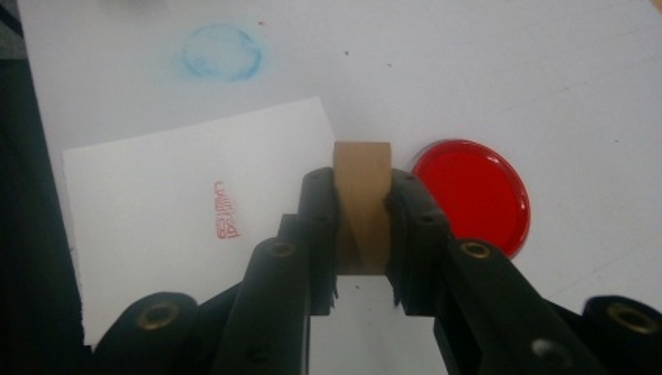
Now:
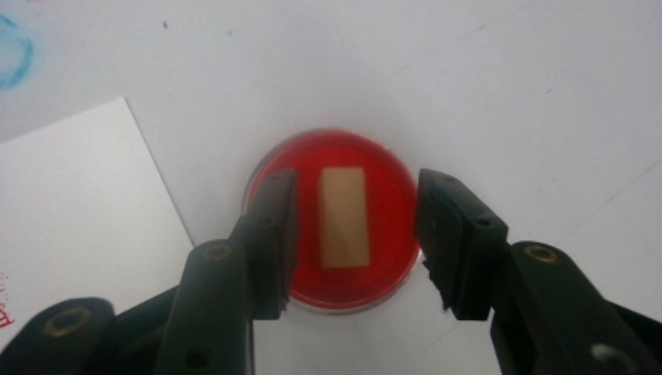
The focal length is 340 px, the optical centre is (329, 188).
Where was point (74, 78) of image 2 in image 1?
[286, 79]
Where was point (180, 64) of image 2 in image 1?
[356, 81]
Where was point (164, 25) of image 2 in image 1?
[346, 53]
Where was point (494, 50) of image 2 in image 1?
[575, 106]
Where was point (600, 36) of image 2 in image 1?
[657, 108]
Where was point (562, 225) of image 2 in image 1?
[628, 243]
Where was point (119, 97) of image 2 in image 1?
[316, 96]
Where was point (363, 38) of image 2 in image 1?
[481, 83]
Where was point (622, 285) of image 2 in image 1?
out of view
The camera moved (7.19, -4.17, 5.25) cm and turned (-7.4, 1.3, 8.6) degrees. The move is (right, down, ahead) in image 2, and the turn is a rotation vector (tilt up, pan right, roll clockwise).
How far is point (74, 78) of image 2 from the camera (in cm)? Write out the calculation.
Same point in image 1: (286, 79)
Lens distortion: small
Corrected for the turn = (286, 79) rotated by (7.4, -1.3, -8.6) degrees = (256, 37)
Parallax in x = 256 - 74 = 182 px
Pixels from centre = 256 - 329 = -73 px
Depth = (focal length * move right - pixels from centre * move ahead) / parallax = (340 * 7.19 - (-73) * 5.25) / 182 = (2444.6 - (-383.25)) / 182 = 2827.85 / 182 = 15.5 cm
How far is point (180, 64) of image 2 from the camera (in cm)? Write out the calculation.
Same point in image 1: (356, 81)
Lens distortion: small
Corrected for the turn = (356, 81) rotated by (7.4, -1.3, -8.6) degrees = (329, 28)
Parallax in x = 329 - 180 = 149 px
Pixels from centre = 329 - 329 = 0 px
Depth = (focal length * move right - pixels from centre * move ahead) / parallax = (340 * 7.19 - 0 * 5.25) / 149 = (2444.6 - 0) / 149 = 2444.6 / 149 = 16.4 cm
